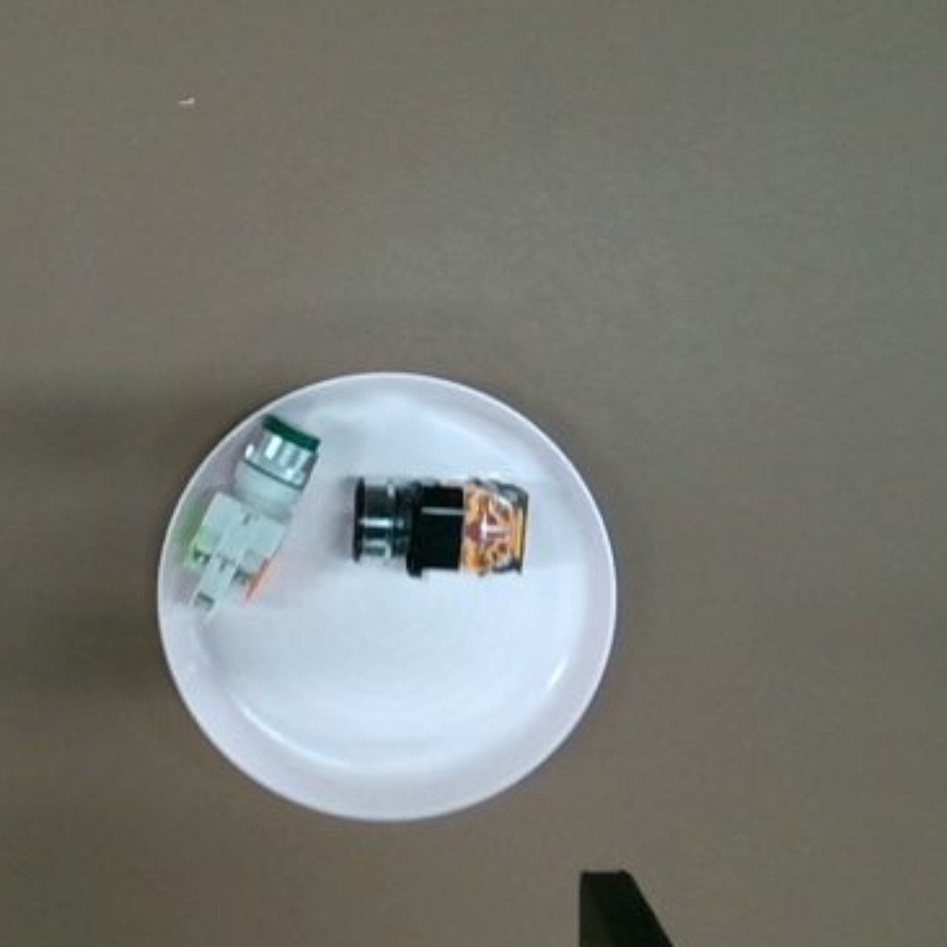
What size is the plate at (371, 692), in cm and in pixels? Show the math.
True span ≈ 18.4 cm
Edges: (159, 596), (617, 596)
Span in pixels = 617 - 159 = 458 px
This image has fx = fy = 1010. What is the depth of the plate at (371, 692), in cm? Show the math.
Depth = focal length · true span / span in pixels = 1010 · 18.4 / 458 = 40.6 cm
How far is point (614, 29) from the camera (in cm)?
37.8
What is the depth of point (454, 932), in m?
0.445
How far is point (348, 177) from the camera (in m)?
0.391
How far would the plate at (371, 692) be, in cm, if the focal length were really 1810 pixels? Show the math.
Depth = focal length · true span / span in pixels = 1810 · 18.4 / 458 = 72.7 cm
